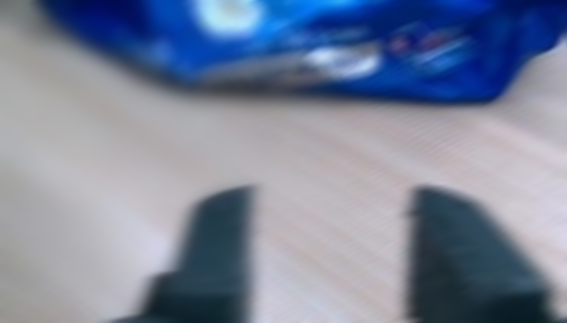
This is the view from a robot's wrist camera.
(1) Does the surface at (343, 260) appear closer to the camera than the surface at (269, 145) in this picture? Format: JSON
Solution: {"value": true}
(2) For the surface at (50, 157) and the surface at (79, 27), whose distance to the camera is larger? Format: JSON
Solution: {"value": "surface at (79, 27)"}
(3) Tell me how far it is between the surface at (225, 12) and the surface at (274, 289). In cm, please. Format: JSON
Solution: {"value_cm": 11.8}
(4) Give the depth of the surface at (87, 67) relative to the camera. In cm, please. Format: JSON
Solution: {"value_cm": 22.8}
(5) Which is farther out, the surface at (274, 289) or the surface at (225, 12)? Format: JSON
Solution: {"value": "surface at (225, 12)"}
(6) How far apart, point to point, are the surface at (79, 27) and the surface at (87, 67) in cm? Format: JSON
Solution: {"value_cm": 1.6}
